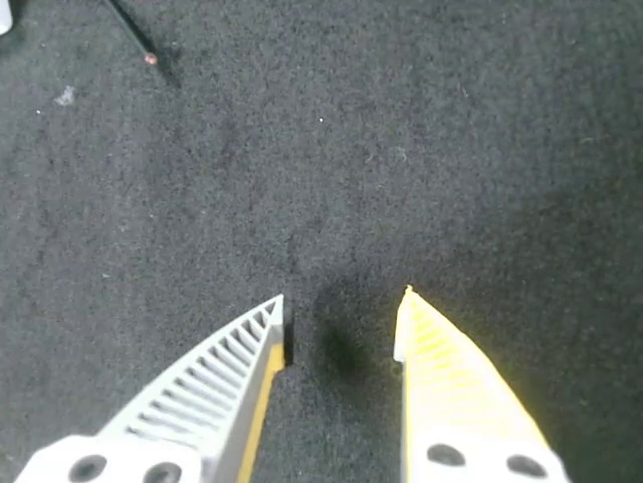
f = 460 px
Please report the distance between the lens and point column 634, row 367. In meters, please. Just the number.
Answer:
0.118
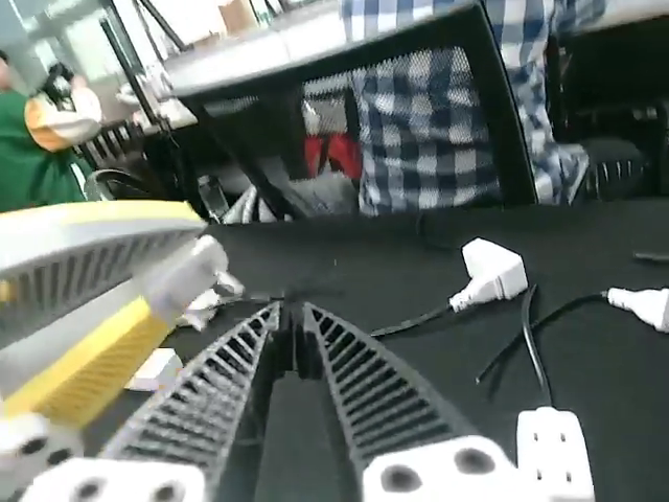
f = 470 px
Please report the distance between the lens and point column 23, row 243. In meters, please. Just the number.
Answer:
0.098
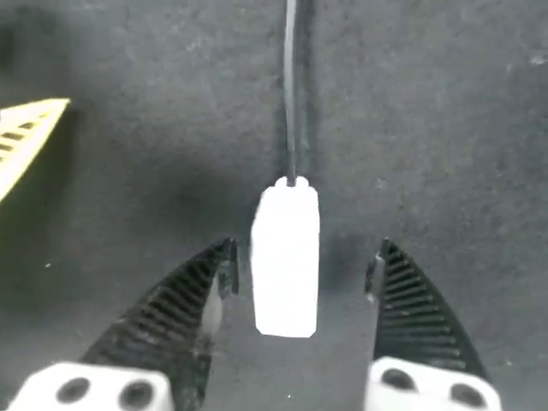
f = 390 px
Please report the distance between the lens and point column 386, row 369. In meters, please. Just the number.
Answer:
0.076
